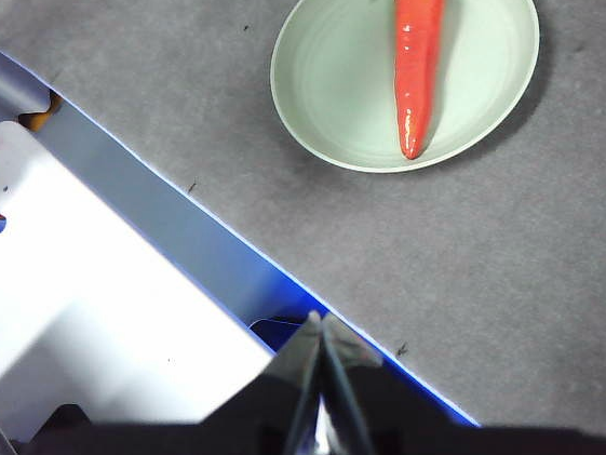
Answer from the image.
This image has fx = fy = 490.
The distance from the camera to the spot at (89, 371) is 409 mm.
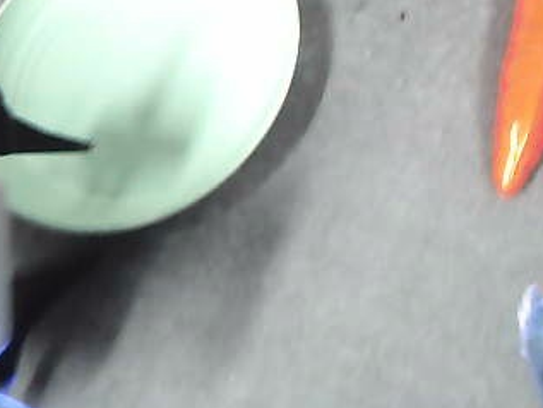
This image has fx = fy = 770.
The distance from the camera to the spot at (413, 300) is 351 mm.
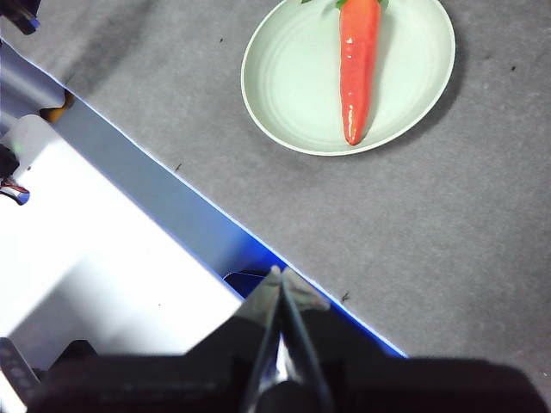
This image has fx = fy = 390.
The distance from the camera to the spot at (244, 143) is 398 mm.
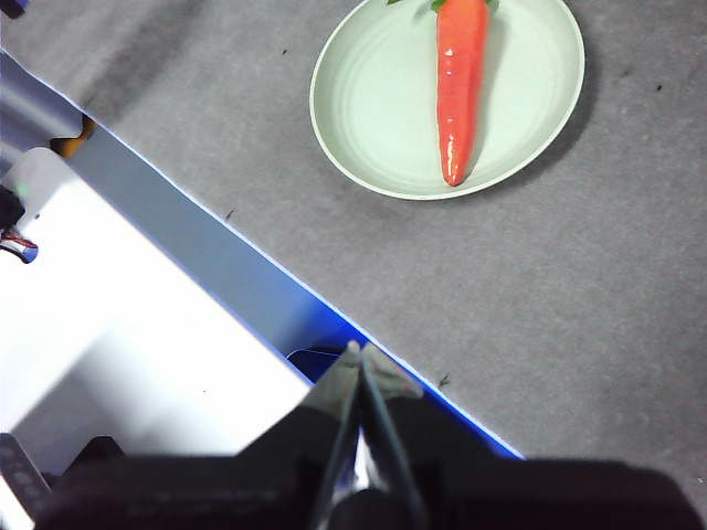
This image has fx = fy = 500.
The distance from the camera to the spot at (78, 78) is 511 mm.
